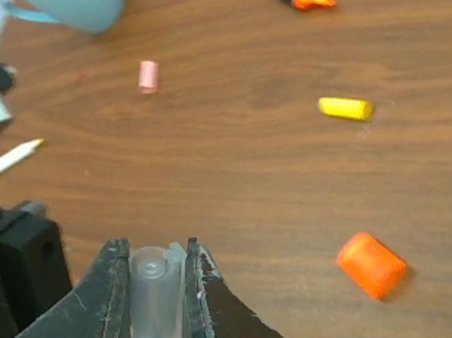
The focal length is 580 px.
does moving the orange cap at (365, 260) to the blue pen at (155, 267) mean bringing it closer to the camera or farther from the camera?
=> closer
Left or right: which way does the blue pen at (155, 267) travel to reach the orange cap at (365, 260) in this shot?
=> right
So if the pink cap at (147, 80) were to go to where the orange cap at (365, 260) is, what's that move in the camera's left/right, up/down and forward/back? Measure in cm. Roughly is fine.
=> 13 right / 14 down / 21 back
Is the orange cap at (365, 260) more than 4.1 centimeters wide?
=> No.
